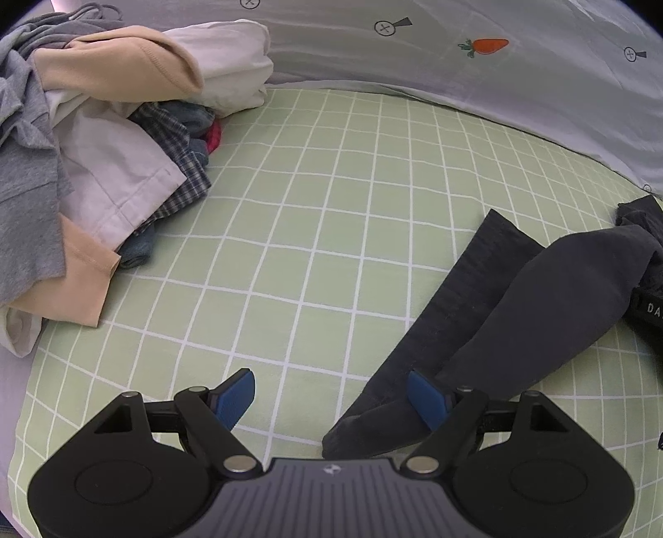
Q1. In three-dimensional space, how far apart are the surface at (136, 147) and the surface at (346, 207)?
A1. 19.0 centimeters

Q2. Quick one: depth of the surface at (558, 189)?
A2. 29.1 centimeters

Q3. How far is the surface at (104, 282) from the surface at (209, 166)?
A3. 16.3 centimeters

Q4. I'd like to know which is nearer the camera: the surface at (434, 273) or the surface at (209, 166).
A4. the surface at (434, 273)

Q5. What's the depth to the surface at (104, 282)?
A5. 19.5 centimeters

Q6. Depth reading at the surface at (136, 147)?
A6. 19.6 centimeters

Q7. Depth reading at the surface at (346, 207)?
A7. 25.5 centimeters

